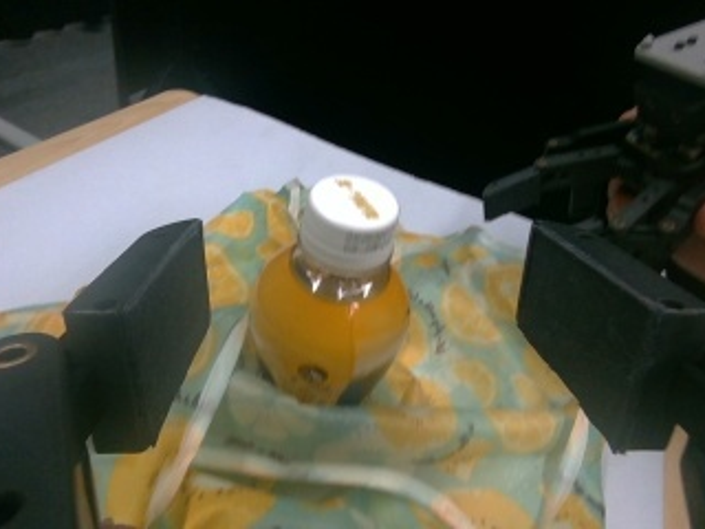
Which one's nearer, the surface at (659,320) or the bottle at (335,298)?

The surface at (659,320)

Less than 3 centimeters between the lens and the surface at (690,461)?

No

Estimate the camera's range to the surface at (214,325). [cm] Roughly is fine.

Around 20 centimeters

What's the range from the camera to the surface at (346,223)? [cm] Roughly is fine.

Around 14 centimeters

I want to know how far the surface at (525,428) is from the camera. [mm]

Around 231 millimeters

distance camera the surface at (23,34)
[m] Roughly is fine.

Around 1.95 meters

